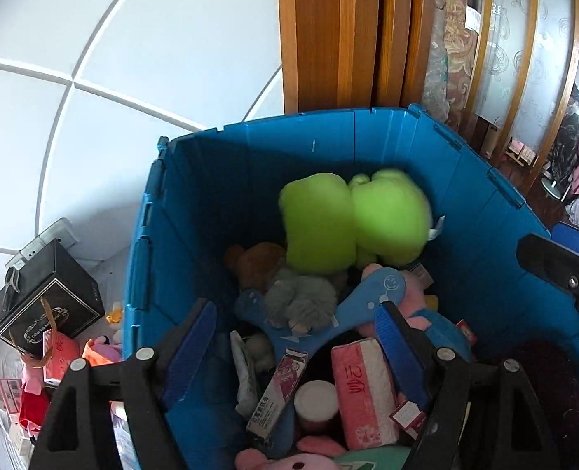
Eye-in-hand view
I need to know which of the blue plastic crate seen at column 220, row 188 and point column 275, row 115 is farther from the camera.
Point column 275, row 115
I need to know which of the pink tissue pack seen at column 362, row 398 and point column 162, row 198 is farther from the camera.
Point column 162, row 198
I need to know which of the white tiled wall seen at column 129, row 60 and the blue smiley toy seen at column 372, row 291 is farther from the camera.
The white tiled wall
I need to know which of point column 422, row 254 and the blurred lime-green plush seen at column 352, row 221 is farther from the camera.
Point column 422, row 254
I need to know which of point column 474, row 191 and point column 164, row 70 is farther from the camera.
Point column 164, row 70
I need the actual distance from the white tiled wall seen at column 129, row 60 to the pink tissue pack seen at column 362, row 398, not the on-screen one.
24.2 inches
Of point column 189, row 259 and point column 293, row 262, which lies nearer to the camera?
Point column 189, row 259
